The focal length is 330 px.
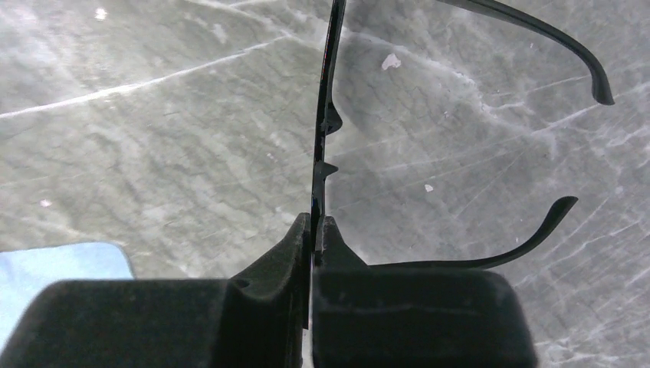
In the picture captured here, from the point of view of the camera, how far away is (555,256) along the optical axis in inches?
8.94

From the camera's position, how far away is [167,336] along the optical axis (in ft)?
0.099

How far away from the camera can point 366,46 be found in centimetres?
16.9

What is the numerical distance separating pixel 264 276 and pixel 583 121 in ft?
0.683

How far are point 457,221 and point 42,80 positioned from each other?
241mm

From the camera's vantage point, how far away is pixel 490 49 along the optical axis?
0.573 feet

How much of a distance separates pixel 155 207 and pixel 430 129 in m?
0.163

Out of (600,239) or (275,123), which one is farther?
(600,239)

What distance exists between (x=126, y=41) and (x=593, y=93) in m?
0.252

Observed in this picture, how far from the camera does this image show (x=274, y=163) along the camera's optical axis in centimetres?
18.8

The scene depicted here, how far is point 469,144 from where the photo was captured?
193 mm

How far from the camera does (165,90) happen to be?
16.9 centimetres

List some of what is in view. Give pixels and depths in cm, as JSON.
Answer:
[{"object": "black sunglasses", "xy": [325, 115], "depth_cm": 18.0}]

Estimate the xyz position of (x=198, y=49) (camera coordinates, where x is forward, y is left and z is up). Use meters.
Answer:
(0.164, 0.065, 0.066)

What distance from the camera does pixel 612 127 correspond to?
196mm

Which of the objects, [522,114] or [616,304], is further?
[616,304]

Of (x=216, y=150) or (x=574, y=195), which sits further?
(x=574, y=195)

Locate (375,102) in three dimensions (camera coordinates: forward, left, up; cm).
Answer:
(18.0, -2.4, 4.3)
